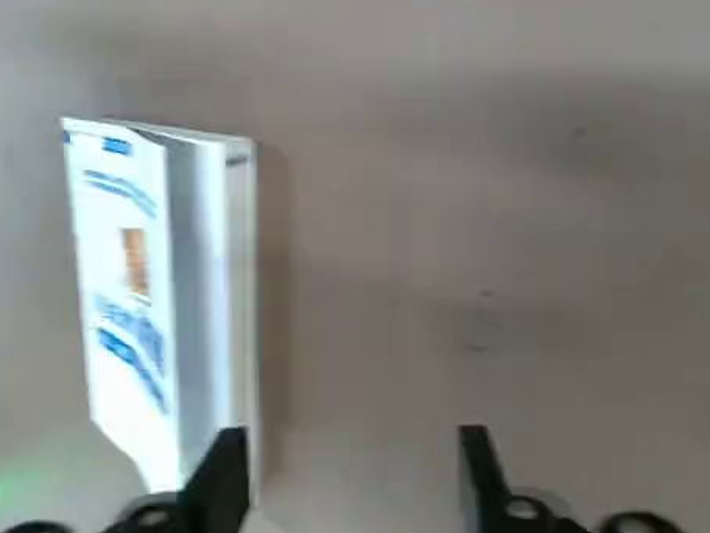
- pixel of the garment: not in frame
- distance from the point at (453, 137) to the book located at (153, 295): 0.203 m
